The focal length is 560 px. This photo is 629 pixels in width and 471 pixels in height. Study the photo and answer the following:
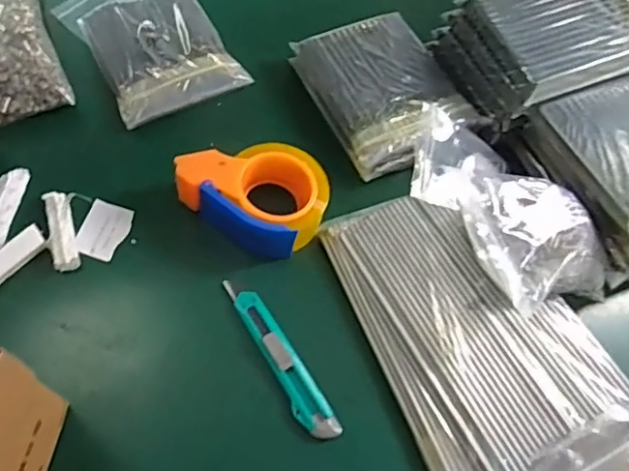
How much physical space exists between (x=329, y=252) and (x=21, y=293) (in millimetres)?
306

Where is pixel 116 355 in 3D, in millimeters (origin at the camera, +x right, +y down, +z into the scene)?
(-202, 121, 548)

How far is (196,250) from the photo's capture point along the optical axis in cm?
56.8

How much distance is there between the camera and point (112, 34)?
2.166 ft

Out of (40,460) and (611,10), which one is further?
(611,10)

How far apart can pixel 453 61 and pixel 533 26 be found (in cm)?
8.8

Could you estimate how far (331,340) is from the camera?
559 millimetres

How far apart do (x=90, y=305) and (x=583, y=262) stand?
18.40 inches

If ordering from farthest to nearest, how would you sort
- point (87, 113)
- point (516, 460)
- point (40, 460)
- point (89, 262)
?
point (87, 113)
point (89, 262)
point (516, 460)
point (40, 460)

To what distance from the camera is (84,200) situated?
56.0 cm

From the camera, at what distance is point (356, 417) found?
53.6 centimetres

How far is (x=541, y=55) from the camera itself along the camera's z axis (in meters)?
0.58

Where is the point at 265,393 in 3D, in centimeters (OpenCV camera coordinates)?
(-5.0, 15.5, 55.1)

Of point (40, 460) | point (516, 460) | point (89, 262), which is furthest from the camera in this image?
point (89, 262)

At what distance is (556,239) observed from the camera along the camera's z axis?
52.3 centimetres

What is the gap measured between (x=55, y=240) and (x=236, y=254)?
180 mm

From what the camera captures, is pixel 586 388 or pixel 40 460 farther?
pixel 586 388

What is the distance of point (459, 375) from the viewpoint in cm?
51.3

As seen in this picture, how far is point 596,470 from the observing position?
487 mm

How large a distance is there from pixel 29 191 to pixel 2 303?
0.413ft

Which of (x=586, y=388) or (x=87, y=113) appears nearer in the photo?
(x=586, y=388)

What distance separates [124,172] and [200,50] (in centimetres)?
17.3

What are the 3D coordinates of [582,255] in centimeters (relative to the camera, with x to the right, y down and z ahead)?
(23.5, 1.7, 52.7)
